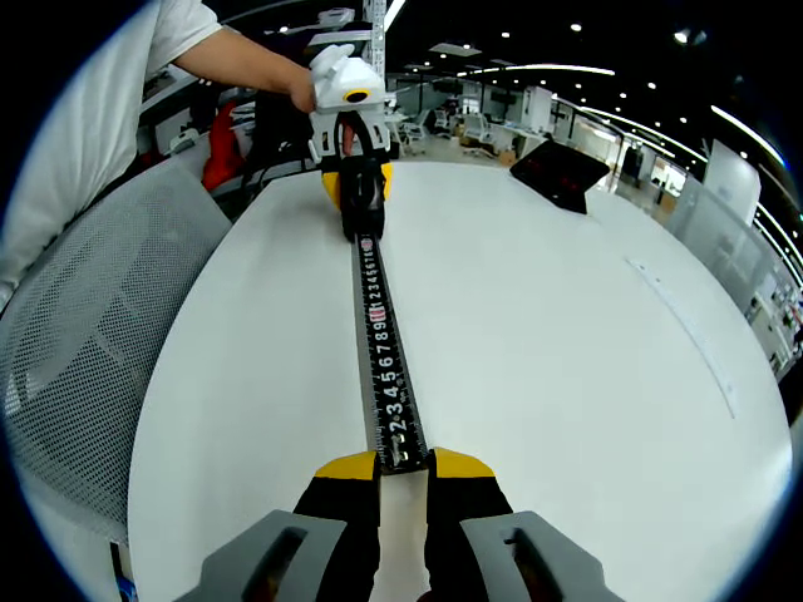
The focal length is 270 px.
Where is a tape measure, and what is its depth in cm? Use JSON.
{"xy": [389, 395], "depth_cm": 13.7}
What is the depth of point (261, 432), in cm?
12.8
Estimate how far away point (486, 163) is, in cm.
344.1
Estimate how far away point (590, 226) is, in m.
0.352
